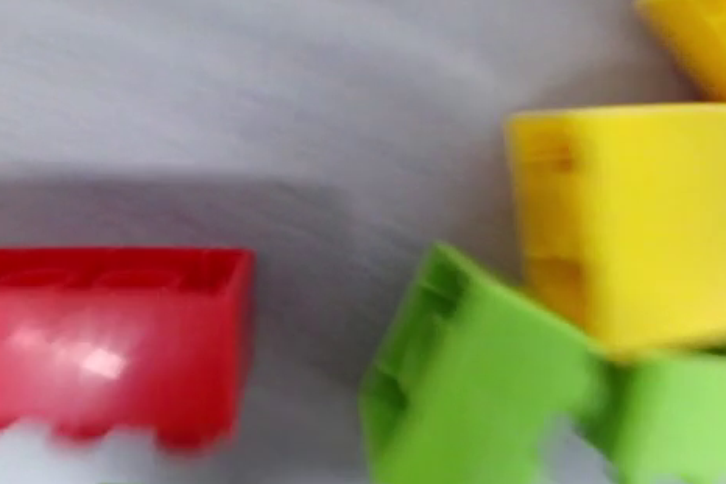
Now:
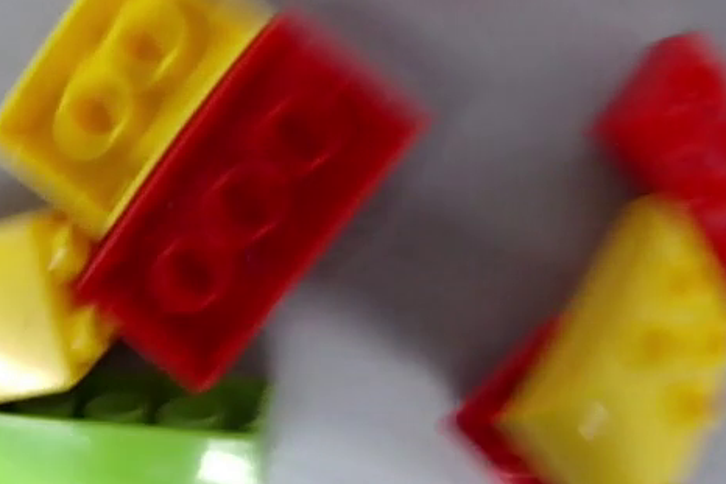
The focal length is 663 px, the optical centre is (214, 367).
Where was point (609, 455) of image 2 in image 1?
out of view
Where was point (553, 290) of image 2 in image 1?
out of view
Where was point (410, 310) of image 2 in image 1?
out of view
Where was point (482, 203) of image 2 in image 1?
out of view
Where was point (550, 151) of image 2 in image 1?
out of view
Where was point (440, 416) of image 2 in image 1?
out of view
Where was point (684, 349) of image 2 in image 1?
out of view
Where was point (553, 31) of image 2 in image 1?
out of view
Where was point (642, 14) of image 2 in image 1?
out of view
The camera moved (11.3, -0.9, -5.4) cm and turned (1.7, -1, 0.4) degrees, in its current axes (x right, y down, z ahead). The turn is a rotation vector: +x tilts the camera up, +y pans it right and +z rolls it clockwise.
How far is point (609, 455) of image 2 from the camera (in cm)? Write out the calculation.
In image 1: out of view, so can't triangulate
Estimated depth ≈ 9.5 cm
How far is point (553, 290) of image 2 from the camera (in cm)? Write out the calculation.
In image 1: out of view, so can't triangulate
Estimated depth ≈ 12.7 cm
